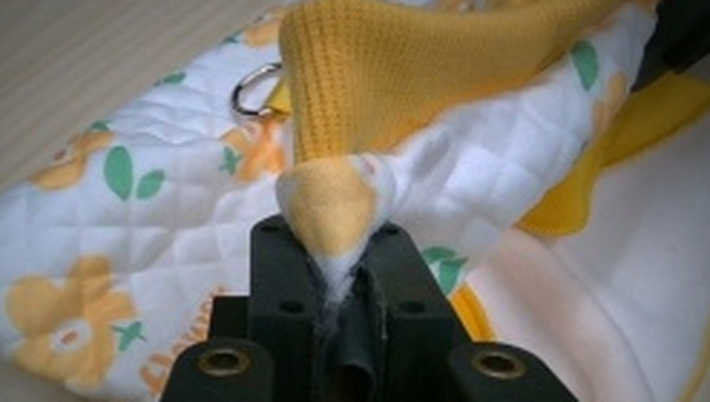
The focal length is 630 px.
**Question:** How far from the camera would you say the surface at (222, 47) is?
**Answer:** 190 millimetres

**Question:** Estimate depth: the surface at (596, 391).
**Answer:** 174 millimetres

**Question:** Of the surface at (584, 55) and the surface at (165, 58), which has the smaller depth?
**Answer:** The surface at (584, 55)

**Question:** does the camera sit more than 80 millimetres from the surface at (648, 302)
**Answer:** Yes

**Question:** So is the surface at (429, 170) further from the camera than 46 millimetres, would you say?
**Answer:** Yes

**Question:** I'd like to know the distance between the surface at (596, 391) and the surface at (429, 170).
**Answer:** 104 millimetres

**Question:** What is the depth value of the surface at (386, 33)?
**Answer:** 102 millimetres

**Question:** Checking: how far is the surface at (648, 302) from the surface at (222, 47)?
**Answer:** 148 millimetres

